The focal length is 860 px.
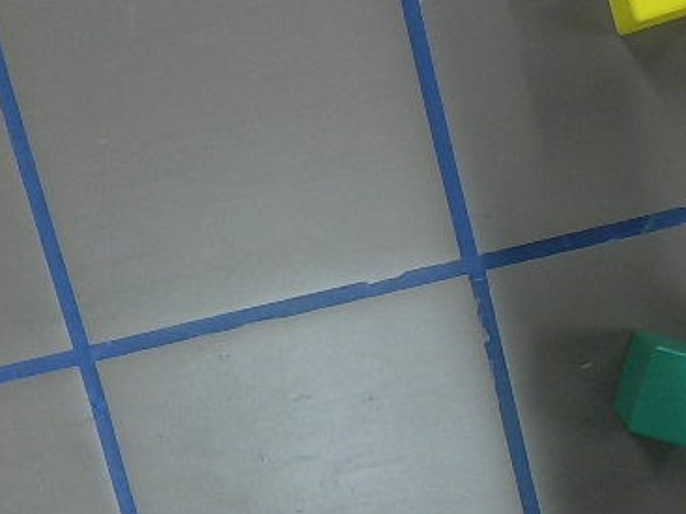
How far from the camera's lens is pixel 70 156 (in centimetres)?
52.0

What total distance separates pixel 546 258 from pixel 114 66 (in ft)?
0.893

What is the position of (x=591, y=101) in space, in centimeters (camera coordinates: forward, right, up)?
(48.2, 14.1, 8.8)

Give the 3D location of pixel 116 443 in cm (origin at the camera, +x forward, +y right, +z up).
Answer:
(53.8, -13.7, -11.4)

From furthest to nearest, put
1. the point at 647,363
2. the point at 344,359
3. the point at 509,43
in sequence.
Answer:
the point at 344,359, the point at 509,43, the point at 647,363

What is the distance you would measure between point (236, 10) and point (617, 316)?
281 mm

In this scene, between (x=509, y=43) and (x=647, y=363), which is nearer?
(x=647, y=363)

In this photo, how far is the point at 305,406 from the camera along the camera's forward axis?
522mm

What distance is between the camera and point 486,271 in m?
0.500

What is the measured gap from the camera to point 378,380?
515 millimetres

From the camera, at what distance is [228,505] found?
0.534m

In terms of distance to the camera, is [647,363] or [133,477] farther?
[133,477]

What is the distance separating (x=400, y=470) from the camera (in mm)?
519

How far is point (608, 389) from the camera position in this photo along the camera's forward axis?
1.639 feet

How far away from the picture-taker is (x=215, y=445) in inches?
20.89

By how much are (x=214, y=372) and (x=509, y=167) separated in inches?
8.40

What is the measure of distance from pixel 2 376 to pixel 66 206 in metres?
0.112

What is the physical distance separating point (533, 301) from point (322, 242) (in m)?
0.129

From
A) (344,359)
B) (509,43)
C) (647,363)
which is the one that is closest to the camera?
(647,363)

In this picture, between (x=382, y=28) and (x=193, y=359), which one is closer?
(x=382, y=28)

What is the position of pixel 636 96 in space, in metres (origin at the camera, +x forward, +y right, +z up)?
(0.479, 0.166, 0.091)

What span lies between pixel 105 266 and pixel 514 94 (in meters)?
0.260

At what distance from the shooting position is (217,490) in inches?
21.01
